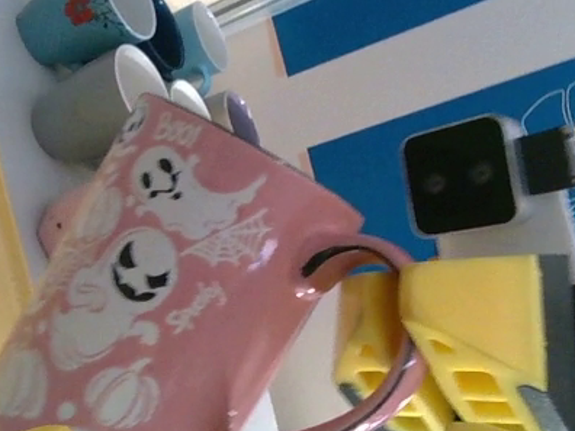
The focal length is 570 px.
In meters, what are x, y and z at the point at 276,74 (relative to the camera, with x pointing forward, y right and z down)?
(0.858, -0.017, -0.208)

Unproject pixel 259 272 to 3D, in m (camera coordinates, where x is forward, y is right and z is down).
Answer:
(0.157, -0.008, 0.016)

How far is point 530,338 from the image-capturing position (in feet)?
0.452

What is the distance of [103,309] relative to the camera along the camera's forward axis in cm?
15.7

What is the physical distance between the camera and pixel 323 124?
83.3 cm

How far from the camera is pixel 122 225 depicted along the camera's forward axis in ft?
0.526

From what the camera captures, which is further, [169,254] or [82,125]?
[82,125]

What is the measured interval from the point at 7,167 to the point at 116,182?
321mm

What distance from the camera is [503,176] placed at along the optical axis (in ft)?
0.714

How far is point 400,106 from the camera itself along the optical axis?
0.803 metres

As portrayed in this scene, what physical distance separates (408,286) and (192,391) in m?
0.066

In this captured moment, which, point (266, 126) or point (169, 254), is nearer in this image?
point (169, 254)

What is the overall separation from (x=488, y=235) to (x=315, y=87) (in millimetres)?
645

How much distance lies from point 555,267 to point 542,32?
2.271 ft

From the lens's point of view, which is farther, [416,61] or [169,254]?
[416,61]

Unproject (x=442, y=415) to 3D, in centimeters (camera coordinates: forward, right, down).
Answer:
(16.7, 4.5, 5.9)

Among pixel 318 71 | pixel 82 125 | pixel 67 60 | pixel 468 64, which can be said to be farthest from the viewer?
pixel 318 71

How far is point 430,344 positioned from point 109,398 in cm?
8.7

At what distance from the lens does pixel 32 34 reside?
0.491 meters

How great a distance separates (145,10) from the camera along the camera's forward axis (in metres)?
0.520

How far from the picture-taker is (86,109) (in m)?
0.452

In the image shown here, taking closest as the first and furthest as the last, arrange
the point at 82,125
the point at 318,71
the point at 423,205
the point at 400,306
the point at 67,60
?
1. the point at 400,306
2. the point at 423,205
3. the point at 82,125
4. the point at 67,60
5. the point at 318,71

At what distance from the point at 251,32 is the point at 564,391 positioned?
80.4 cm
